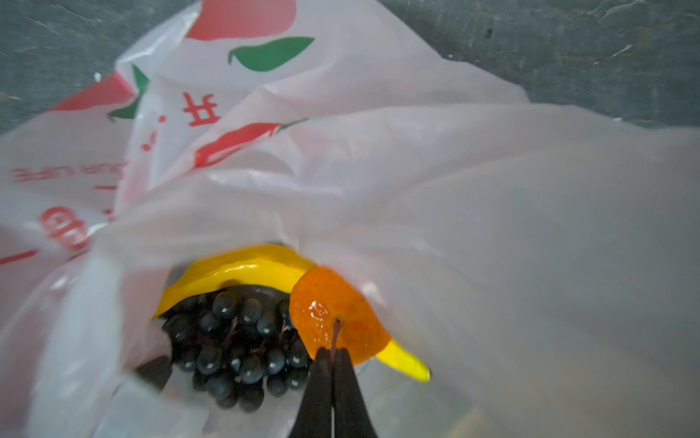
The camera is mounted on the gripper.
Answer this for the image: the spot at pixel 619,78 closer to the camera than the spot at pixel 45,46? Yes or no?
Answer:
Yes
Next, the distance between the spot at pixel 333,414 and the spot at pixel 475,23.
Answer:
Approximately 11.7 inches
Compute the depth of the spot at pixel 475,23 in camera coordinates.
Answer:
Approximately 8.8 inches
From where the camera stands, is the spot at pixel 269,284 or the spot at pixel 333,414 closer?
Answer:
The spot at pixel 333,414
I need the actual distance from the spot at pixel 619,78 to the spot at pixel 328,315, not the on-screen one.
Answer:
Approximately 12.2 inches
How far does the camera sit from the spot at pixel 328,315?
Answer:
Approximately 4.3 inches
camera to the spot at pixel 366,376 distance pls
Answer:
Approximately 8.1 inches
